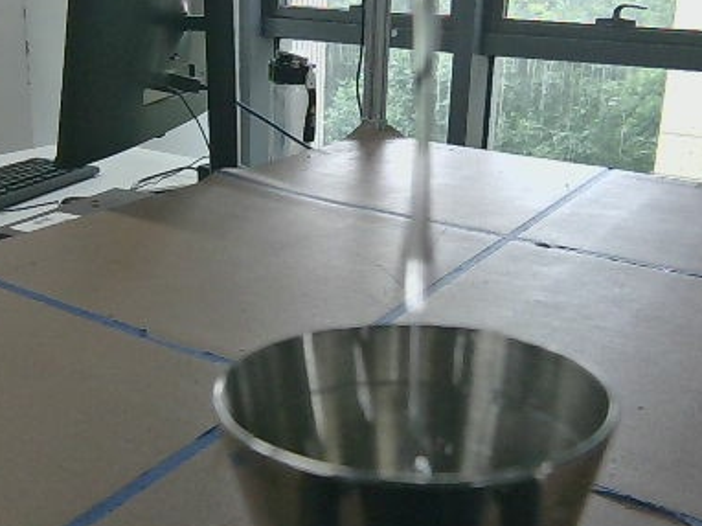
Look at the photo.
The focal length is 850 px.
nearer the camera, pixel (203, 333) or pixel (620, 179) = Pixel (203, 333).
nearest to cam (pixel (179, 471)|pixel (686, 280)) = Pixel (179, 471).
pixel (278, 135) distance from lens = 139.7cm.
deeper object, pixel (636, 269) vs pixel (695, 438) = Pixel (636, 269).
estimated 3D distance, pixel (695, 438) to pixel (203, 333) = 34.7cm.
